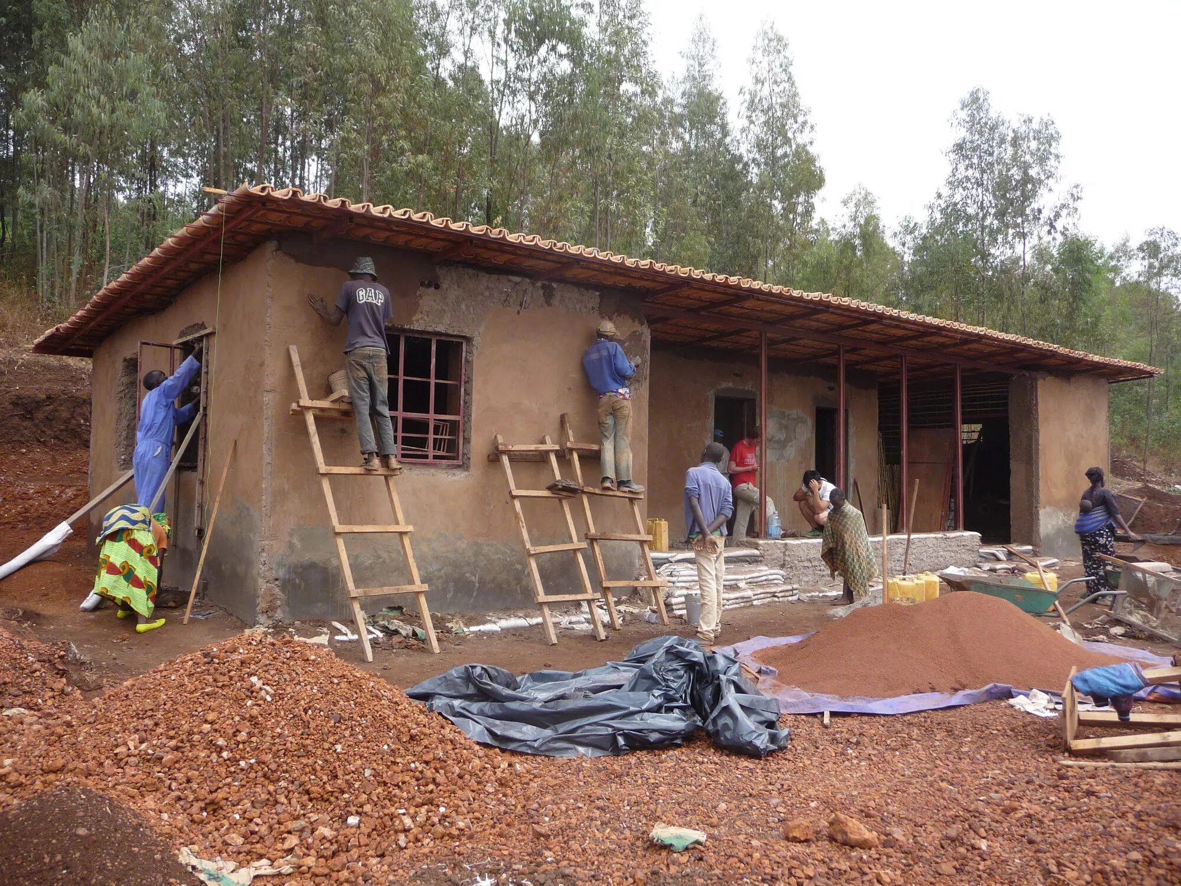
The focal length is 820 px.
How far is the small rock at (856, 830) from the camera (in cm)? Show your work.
Edges: (828, 822), (878, 844)
True size: about 21.1 cm
Size in the image = sqrt((878 - 828)^2 + (844 - 822)^2) = 55 px
Distance = focal length * true size / size in the image = 820 * 21.1 / 55 = 314.6 cm
